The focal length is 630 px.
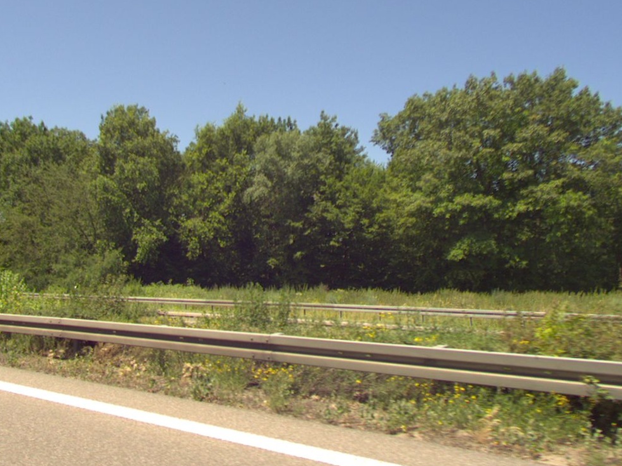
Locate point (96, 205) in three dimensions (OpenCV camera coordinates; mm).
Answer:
(-20324, -2602, 58126)

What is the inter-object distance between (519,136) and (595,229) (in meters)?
8.90

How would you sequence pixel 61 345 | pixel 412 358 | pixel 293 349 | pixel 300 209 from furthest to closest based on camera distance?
pixel 300 209
pixel 61 345
pixel 293 349
pixel 412 358

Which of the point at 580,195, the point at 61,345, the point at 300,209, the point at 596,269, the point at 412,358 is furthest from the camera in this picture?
the point at 300,209

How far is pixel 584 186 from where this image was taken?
178ft

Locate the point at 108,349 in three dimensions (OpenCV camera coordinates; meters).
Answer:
(-3.50, 1.96, 10.52)

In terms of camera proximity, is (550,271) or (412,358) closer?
(412,358)

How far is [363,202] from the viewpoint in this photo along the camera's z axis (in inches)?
2201

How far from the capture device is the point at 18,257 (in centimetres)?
5516

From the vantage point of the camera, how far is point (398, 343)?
6657 millimetres

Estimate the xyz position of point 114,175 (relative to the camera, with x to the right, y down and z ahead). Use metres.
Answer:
(-16.01, -4.65, 50.25)

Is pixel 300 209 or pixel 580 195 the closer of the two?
pixel 580 195

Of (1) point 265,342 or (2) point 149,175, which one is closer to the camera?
(1) point 265,342

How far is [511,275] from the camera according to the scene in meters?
56.5

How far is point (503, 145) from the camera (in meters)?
54.3

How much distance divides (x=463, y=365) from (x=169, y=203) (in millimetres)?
50475

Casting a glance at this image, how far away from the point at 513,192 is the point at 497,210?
2.40 metres

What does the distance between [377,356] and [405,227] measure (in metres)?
46.0

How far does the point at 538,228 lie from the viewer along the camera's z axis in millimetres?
60152

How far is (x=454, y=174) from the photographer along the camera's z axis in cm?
5759

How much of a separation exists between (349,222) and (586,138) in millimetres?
19412

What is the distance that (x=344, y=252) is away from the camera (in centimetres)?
5892

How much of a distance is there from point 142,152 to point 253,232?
1205 cm
